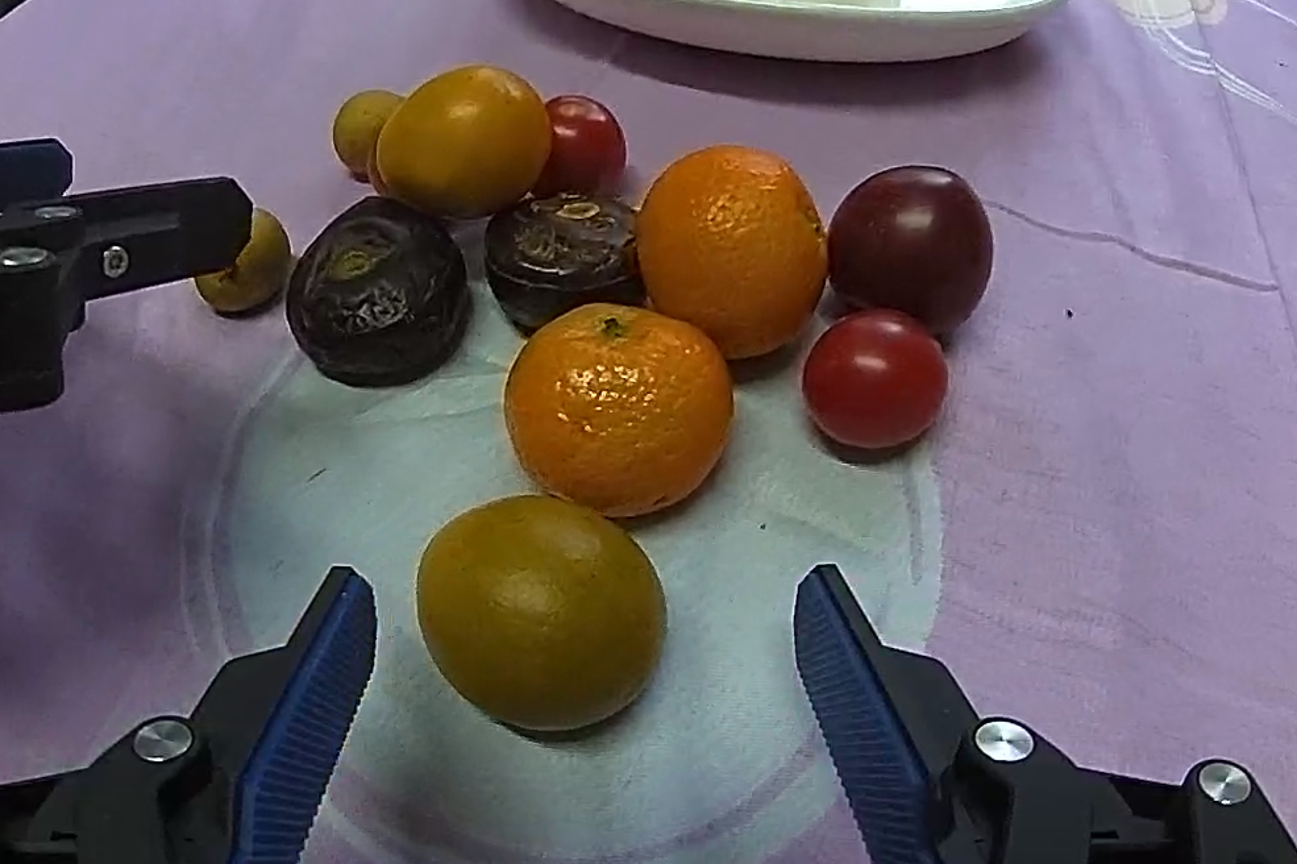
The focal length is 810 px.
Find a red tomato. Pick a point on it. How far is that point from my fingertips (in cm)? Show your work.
Where the fingertips would meet: at (594, 598), depth ≈ 12.9 cm
Red tomato: at (872, 372), depth ≈ 15.2 cm
Ahead = object depth - fingertip depth = 15.2 - 12.9 = 2.3 cm
Right of the fingertips ≈ 5.5 cm
Down from the fingertips ≈ -3.7 cm
Total distance = √(ahead² + right² + down²) = √(2.3² + 5.5² + (-3.7)²) = 7.0 cm
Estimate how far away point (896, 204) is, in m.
0.165
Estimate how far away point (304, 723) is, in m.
0.086
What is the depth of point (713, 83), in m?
0.256
